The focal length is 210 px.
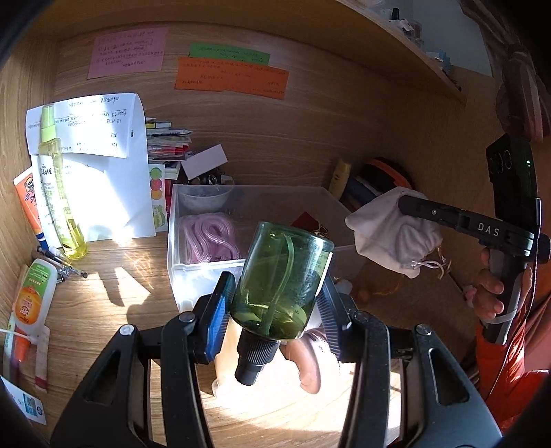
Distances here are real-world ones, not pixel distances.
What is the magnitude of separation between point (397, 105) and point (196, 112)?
50.1 centimetres

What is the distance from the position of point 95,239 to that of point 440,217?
0.45 meters

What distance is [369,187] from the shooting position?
0.46 m

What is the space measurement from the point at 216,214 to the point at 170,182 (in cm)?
8.7

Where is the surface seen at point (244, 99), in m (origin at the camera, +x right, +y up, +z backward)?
(-0.056, 0.232, -0.348)

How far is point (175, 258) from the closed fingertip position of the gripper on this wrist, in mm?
100

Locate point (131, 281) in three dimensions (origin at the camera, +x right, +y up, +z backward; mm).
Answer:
(-181, -75, -217)

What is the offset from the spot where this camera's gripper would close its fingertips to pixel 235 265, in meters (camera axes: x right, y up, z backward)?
(-0.035, -0.004, -0.054)

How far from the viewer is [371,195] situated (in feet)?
1.46

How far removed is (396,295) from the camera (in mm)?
282

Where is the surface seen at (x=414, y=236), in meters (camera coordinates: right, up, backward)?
(0.135, -0.014, -0.171)

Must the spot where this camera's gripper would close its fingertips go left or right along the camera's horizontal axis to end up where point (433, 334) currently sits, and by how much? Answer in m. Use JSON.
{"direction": "right", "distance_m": 0.062}

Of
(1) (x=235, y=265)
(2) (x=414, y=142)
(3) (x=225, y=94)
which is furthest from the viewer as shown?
(2) (x=414, y=142)

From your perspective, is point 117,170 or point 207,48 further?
point 207,48

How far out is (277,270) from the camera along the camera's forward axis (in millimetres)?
88

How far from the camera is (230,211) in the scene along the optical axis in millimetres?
357

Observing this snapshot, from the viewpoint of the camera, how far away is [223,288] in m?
0.10

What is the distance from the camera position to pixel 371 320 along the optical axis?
0.07 meters

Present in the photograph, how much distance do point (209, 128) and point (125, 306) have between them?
0.33 m

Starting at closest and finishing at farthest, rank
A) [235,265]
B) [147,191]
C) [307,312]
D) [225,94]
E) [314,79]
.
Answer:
[307,312] → [235,265] → [147,191] → [225,94] → [314,79]

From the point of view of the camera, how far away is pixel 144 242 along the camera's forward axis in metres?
0.28

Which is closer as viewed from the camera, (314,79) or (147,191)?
(147,191)

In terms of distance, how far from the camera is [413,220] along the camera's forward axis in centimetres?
17.7

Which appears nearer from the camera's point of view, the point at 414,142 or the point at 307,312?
the point at 307,312

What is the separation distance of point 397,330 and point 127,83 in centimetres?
45.1

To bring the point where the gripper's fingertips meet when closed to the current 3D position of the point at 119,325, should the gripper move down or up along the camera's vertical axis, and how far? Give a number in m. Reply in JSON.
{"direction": "down", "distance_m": 0.077}

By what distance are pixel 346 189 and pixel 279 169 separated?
0.18 metres
